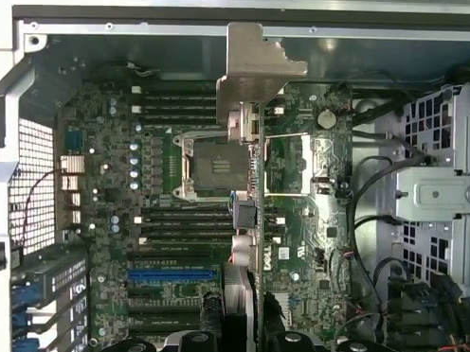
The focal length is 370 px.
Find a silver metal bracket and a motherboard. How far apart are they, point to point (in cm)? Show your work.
Silver metal bracket: at (434, 194), depth ≈ 32.9 cm
Motherboard: at (153, 170), depth ≈ 39.2 cm
Offset across the image ≈ 26.2 cm
Depth offset = 39.2 - 32.9 = 6.3 cm
Straight-line distance = √(offset across the image² + depth offset²) = √(26.2² + 6.3²) = 26.9 cm
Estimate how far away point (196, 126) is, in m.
0.398
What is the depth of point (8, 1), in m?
0.244
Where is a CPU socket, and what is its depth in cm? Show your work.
Position in the image: (215, 163)
Edges: (210, 202), (211, 131)
Size in pixels = √((211 - 210)² + (202 - 131)²) = 71 px
True size ≈ 7.6 cm
Depth = focal length × true size / size in pixels = 370 × 7.6 / 71 = 39.6 cm
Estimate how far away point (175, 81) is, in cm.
39.4
